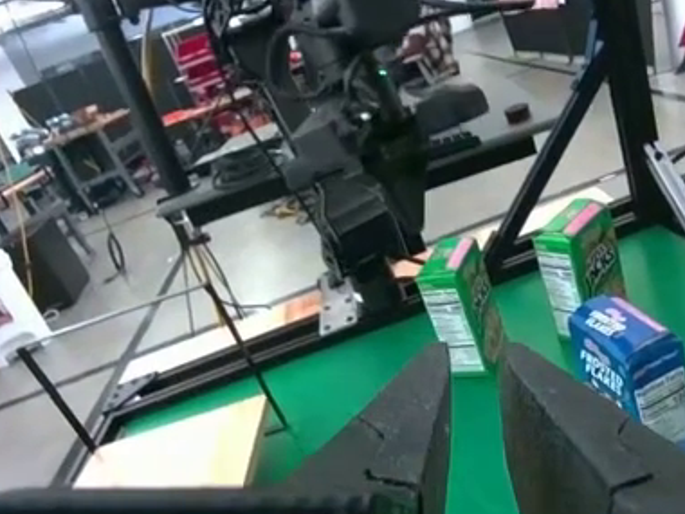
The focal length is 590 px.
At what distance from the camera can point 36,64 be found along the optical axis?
4632 millimetres

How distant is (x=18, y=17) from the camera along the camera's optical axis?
177.27 inches

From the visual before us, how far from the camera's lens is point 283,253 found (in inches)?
145.40

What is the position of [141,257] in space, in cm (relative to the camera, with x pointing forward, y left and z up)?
(461.3, 148.4, -0.1)

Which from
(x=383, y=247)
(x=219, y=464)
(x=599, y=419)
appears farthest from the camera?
(x=383, y=247)

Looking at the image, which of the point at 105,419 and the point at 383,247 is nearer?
the point at 383,247

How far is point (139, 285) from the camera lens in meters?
4.060

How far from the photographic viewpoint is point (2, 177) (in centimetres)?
453.0

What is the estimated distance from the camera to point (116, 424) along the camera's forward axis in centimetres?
75.0

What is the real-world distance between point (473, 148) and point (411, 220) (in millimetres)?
620

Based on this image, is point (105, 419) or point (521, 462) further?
point (105, 419)

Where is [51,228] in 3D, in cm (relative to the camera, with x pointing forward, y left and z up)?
(421.4, 193.7, 19.3)

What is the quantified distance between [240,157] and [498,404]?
33.25 inches

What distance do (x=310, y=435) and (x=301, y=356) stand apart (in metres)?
0.158

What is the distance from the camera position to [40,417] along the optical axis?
291.0 centimetres

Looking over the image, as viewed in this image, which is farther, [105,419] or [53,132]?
[53,132]

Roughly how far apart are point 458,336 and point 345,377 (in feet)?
0.540

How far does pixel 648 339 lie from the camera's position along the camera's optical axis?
1.087 ft

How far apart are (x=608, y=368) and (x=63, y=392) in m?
3.188

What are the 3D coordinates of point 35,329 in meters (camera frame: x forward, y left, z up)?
(3.763, 1.827, -0.435)

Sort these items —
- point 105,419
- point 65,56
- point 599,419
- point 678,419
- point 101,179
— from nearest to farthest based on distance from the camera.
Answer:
point 599,419, point 678,419, point 105,419, point 65,56, point 101,179

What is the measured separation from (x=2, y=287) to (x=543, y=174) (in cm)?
370.4

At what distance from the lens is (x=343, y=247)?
0.669 meters
